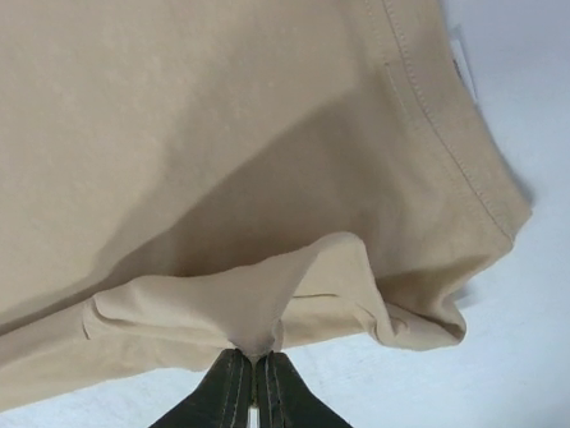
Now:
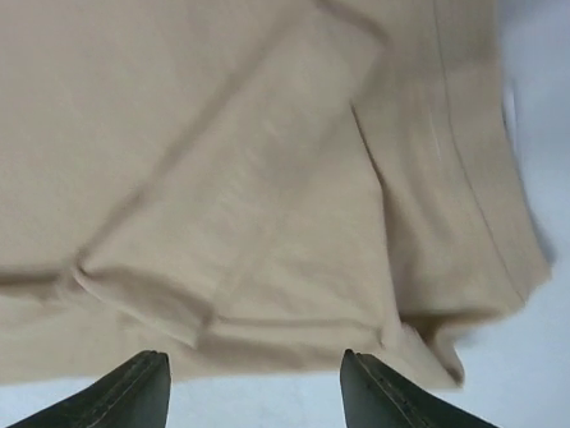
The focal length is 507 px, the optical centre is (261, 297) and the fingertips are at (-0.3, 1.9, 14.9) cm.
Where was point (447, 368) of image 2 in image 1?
[445, 325]
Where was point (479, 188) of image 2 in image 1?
[449, 139]
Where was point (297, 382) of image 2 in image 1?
[311, 349]
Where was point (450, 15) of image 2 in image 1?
out of view
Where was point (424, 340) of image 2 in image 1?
[420, 302]
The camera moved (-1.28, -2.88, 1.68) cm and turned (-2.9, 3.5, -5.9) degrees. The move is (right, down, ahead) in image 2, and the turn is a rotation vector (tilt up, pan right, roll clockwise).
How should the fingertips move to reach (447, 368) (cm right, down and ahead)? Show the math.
Same point in image 1: (445, 325)
Lens distortion: small
With the camera's turn undone = (445, 325) rotated by (2.9, -3.5, 5.9) degrees = (408, 316)
Disparity in y = 316 - 368 = -52 px
Pixels from centre = 316 - 297 = 19 px
Depth = (focal length × move down - pixels from centre × move ahead) / disparity = (507 × (-2.88) - 19 × 1.68) / (-52) = (-1460.16 - 31.92) / (-52) = -1492.08 / (-52) = 28.7 cm
Right of the camera = (x - centre x) × depth / focal length = (447 - 261) × 28.7 / 507 = 10.5 cm
Down from the camera = (y - centre y) × depth / focal length = (368 - 297) × 28.7 / 507 = 4.0 cm
From the fingertips = (right, down, depth) - fingertips = (10.5, 4.0, 28.7) - (-0.3, 1.9, 14.9) = (10.8, 2.1, 13.8) cm
Would closing now pinch that exact spot? no
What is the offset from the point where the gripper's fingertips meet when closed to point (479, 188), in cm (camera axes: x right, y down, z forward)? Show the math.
Same point in image 1: (449, 139)
Lens distortion: small
With the camera's turn undone = (449, 139) rotated by (2.9, -3.5, 5.9) degrees = (434, 133)
Disparity in y = 133 - 188 = -55 px
Pixels from centre = 133 - 297 = -164 px
Depth = (focal length × move down - pixels from centre × move ahead) / disparity = (507 × (-2.88) - (-164) × 1.68) / (-55) = (-1460.16 - (-275.52)) / (-55) = -1184.64 / (-55) = 21.5 cm
Right of the camera = (x - centre x) × depth / focal length = (479 - 261) × 21.5 / 507 = 9.2 cm
Down from the camera = (y - centre y) × depth / focal length = (188 - 297) × 21.5 / 507 = -4.6 cm
From the fingertips = (right, down, depth) - fingertips = (9.2, -4.6, 21.5) - (-0.3, 1.9, 14.9) = (9.5, -6.5, 6.6) cm
Would closing now pinch that exact spot? no
